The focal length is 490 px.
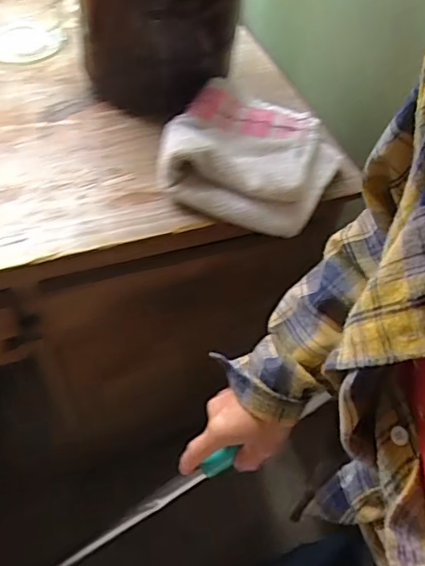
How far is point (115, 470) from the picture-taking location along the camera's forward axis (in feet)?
4.497

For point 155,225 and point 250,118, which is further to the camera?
point 250,118

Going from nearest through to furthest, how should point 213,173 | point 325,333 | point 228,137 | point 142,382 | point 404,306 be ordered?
point 404,306 → point 325,333 → point 213,173 → point 228,137 → point 142,382

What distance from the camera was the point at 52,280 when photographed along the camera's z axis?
543 mm

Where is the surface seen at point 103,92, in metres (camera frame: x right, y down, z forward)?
(-0.143, -0.252, 0.612)

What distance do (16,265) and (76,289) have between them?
85mm

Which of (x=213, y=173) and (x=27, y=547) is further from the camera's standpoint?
(x=27, y=547)

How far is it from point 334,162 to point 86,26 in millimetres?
362

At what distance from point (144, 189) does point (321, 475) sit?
374 millimetres

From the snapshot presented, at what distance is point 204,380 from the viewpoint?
88.3 centimetres

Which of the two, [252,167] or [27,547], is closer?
[252,167]

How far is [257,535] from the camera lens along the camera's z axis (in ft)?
3.914

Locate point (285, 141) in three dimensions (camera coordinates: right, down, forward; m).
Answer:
(0.086, -0.169, 0.575)

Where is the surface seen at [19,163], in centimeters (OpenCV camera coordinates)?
(-23.2, -14.4, 56.1)

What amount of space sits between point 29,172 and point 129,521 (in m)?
0.407

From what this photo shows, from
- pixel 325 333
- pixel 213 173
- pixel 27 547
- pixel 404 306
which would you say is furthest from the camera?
pixel 27 547

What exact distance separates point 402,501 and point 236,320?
0.469 metres

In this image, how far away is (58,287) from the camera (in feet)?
1.786

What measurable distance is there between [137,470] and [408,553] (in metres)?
1.163

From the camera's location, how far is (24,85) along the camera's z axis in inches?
25.60

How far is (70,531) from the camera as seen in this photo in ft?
4.394

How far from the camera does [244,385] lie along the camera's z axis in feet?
1.566

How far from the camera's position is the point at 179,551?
1155 mm
